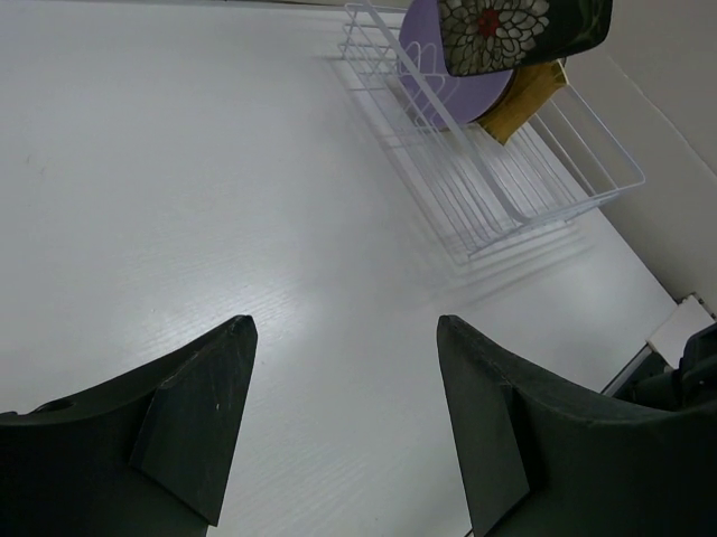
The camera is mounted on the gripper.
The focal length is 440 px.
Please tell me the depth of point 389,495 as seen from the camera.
~36.9 centimeters
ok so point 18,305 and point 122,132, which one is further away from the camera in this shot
Point 122,132
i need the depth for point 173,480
~8.5 centimeters
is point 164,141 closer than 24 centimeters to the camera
No
